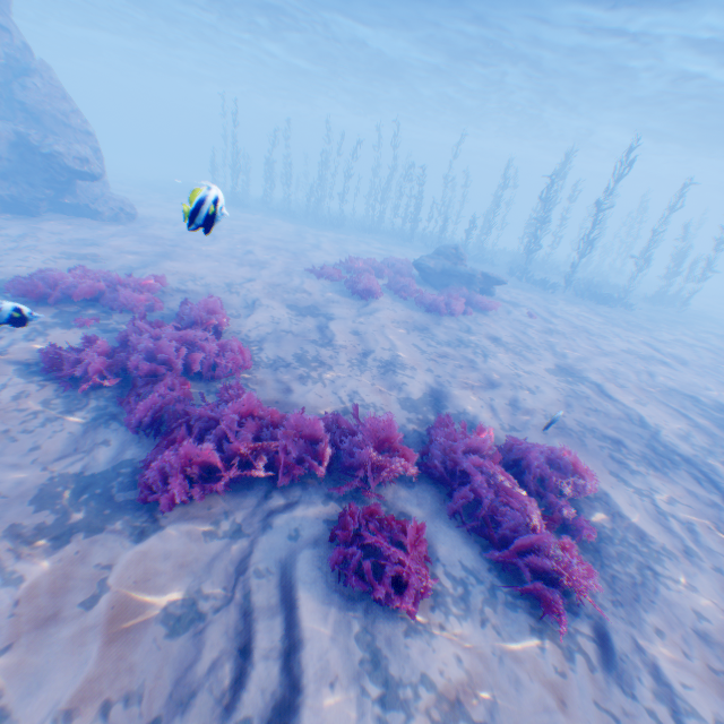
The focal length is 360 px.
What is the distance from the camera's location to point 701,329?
64.9 feet

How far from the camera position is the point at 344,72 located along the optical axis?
3466 centimetres

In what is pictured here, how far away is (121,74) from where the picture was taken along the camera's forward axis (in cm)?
6181

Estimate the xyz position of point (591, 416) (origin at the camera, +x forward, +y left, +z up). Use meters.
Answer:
(8.06, -5.10, -1.22)

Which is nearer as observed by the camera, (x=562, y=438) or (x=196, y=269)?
(x=562, y=438)

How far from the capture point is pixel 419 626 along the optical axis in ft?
11.4

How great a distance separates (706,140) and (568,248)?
36.9 meters

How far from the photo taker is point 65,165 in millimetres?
13914

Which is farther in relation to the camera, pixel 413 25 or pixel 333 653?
pixel 413 25

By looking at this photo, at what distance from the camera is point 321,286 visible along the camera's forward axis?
13.5m

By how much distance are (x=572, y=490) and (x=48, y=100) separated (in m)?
24.2

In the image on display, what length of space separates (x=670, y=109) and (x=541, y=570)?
37450 mm

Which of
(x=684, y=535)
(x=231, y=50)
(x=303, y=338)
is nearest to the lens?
(x=684, y=535)

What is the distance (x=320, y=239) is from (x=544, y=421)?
19.5m

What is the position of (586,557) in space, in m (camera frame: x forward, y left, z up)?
(4.58, -2.84, -2.47)

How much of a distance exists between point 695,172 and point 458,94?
118ft

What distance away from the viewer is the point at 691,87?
22641mm

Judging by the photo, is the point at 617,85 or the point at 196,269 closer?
the point at 196,269

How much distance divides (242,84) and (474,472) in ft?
204

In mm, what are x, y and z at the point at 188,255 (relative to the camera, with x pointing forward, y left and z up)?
(13992, 6712, 4132)

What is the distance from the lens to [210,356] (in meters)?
6.63

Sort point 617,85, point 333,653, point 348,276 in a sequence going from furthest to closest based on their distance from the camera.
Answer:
1. point 617,85
2. point 348,276
3. point 333,653

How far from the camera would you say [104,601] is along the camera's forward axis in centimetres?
319
